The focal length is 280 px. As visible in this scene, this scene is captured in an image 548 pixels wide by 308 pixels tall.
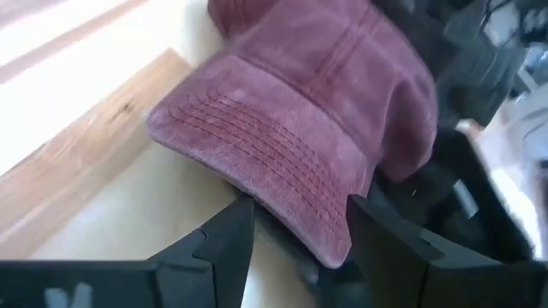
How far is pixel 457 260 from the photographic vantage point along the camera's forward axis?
0.058m

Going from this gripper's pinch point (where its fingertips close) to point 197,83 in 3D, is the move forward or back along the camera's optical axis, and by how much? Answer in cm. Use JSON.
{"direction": "forward", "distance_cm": 3.3}

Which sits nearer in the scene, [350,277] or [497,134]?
[350,277]

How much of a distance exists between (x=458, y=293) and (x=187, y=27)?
9.38 inches

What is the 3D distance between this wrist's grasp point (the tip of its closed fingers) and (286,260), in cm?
11.0

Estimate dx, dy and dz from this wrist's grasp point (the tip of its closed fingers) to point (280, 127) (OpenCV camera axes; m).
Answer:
(-0.008, -0.032, 0.030)

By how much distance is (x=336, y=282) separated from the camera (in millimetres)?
196

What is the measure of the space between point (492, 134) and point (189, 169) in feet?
1.733

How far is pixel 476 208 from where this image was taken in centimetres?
22.0

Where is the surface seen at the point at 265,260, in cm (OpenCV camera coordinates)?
(-0.7, 7.4, 19.5)

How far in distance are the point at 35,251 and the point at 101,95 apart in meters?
0.093

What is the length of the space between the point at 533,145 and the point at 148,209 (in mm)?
640

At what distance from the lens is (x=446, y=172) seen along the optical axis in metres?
0.224

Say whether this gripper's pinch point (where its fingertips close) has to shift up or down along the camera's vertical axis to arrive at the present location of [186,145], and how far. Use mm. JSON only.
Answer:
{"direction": "up", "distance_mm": 23}

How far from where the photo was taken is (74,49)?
0.174 m

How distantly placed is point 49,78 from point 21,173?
5.8 centimetres

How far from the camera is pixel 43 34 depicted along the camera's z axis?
6.58 inches

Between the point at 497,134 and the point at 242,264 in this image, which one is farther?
the point at 497,134

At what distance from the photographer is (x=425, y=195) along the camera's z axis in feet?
0.756

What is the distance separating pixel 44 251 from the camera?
13.7 cm

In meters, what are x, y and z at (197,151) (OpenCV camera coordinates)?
(-0.035, -0.002, 0.126)

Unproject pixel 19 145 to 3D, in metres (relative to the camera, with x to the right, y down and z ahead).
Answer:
(-0.134, -0.005, 0.145)

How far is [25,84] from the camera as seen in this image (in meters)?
0.155

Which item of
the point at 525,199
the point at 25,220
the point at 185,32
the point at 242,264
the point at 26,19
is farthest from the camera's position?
the point at 525,199

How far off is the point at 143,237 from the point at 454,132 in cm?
23.1

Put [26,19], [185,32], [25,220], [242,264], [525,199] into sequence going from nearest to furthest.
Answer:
1. [242,264]
2. [25,220]
3. [26,19]
4. [185,32]
5. [525,199]

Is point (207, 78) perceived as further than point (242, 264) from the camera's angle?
Yes
